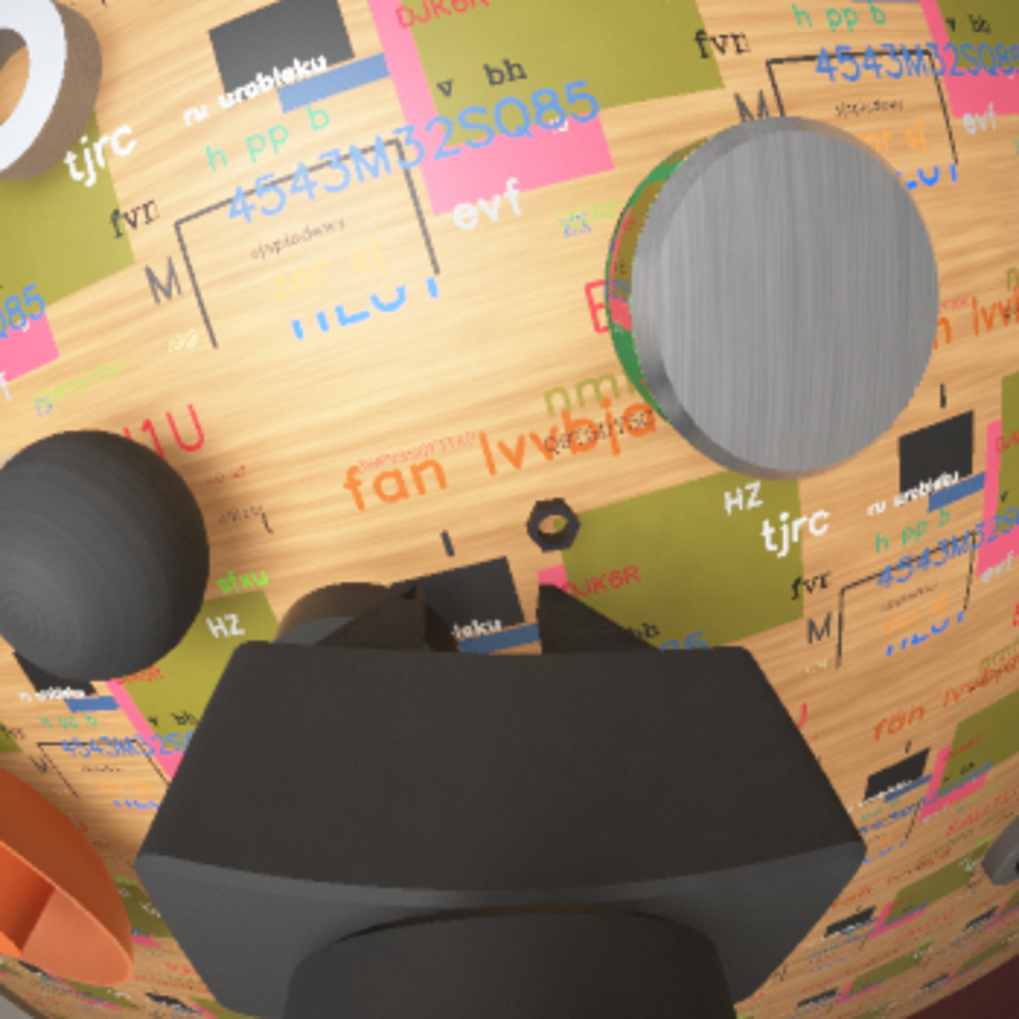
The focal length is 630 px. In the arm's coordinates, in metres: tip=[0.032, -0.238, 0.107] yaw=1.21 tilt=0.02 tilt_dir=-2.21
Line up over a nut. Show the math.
Nut: pixel (551, 537)
Where the gripper would land: (481, 572)
Gap right in the image: about 0.020 m
Gap up in the image: about 0.013 m
Image right, in the arm's axes = (cos(yaw), sin(yaw)) = (cos(1.21), sin(1.21)) = (0.353, 0.936)
Image up, in the arm's axes = (-sin(yaw), cos(yaw)) = (-0.936, 0.353)
Move = gap right * image right + gap up * image up = 0.020 * (0.353, 0.936) + 0.013 * (-0.936, 0.353) = (-0.005, 0.023) m
New position = tip + move = (0.032, -0.238) + (-0.005, 0.023) = (0.027, -0.215) m
Length of the move = sqrt((-0.005)^2 + 0.023^2) = 0.024 m
Lined up to begin with (within 0.02 m)? 0.024 >= 0.02, so no
